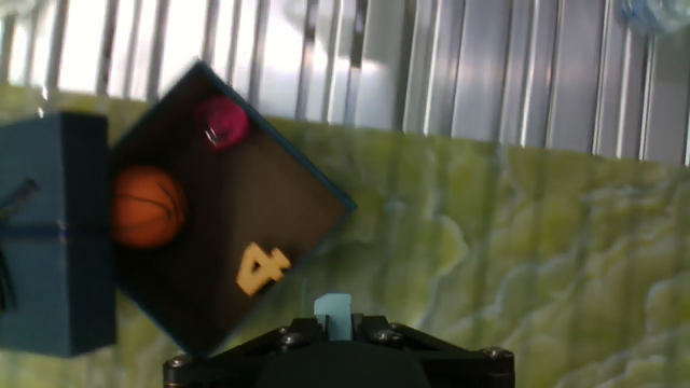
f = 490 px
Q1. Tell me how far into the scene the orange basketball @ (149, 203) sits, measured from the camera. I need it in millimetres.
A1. 330 mm

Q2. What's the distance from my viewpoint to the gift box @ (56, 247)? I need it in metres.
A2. 0.290 m

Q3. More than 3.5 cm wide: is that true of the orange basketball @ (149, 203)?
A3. yes

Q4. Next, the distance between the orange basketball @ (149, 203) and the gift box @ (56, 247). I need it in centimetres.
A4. 6.1 cm

